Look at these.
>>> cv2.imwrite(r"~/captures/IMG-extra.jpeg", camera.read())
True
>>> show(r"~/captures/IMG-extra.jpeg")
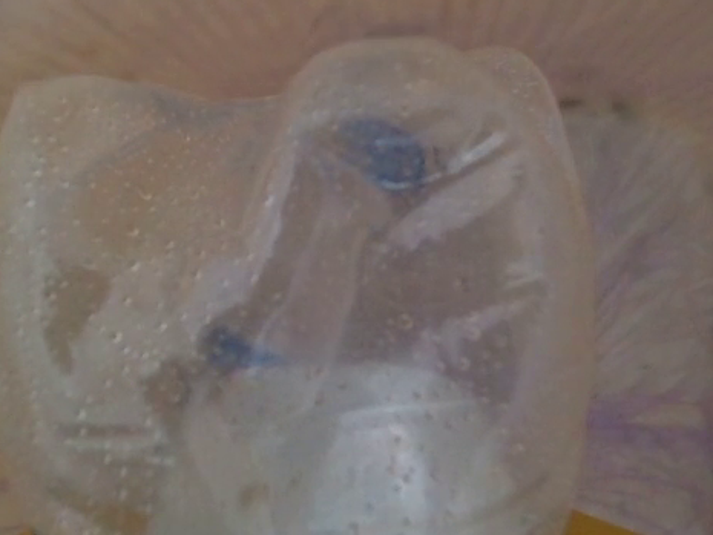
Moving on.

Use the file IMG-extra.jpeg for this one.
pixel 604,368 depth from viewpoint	20 cm
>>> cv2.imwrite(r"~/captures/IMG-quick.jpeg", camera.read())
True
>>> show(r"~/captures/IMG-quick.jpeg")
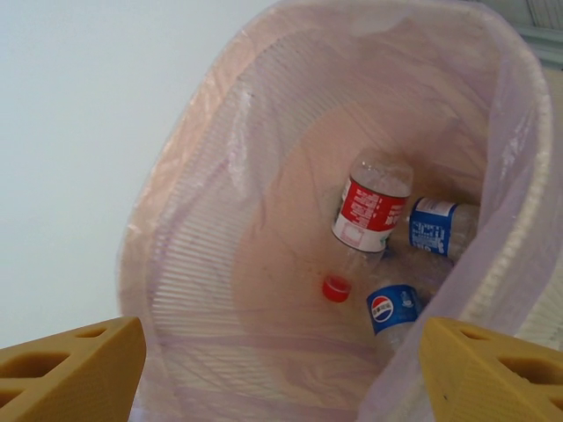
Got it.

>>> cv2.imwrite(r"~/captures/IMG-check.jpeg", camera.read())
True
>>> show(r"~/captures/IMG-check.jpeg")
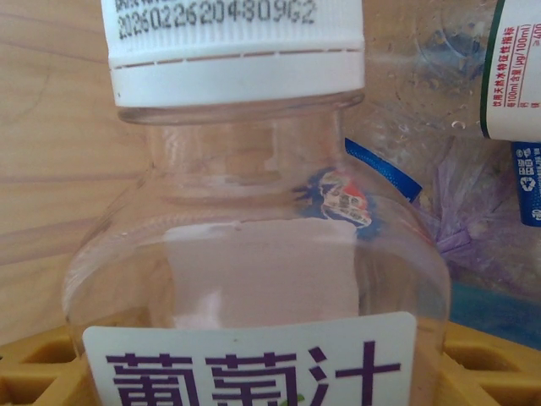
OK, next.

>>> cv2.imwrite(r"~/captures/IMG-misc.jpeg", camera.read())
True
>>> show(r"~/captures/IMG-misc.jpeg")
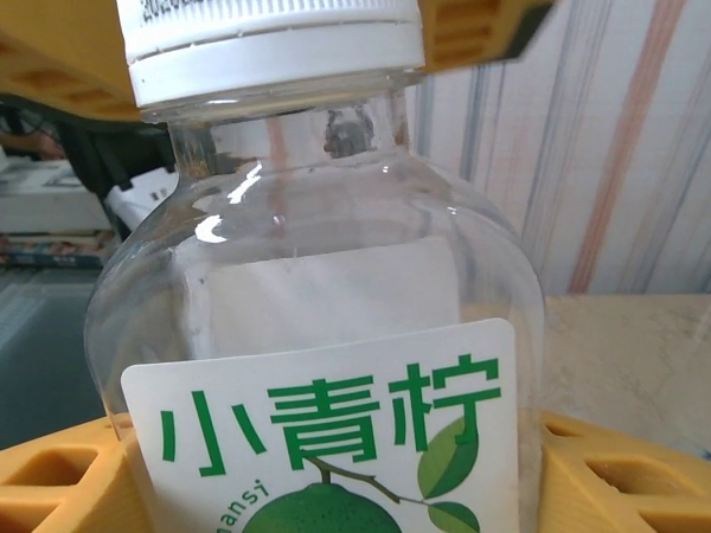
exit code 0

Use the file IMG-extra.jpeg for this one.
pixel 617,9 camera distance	12 cm
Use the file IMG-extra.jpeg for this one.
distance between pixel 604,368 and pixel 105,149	16 cm
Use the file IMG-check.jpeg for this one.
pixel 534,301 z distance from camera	19 cm
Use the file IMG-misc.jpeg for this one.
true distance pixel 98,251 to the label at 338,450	91 cm
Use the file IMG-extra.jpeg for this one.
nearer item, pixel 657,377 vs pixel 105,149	Pixel 105,149
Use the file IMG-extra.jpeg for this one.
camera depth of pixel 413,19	12 cm
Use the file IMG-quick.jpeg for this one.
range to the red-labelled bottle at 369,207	33 cm
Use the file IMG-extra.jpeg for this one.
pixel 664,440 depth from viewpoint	20 cm
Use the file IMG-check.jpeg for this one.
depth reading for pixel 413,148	19 cm
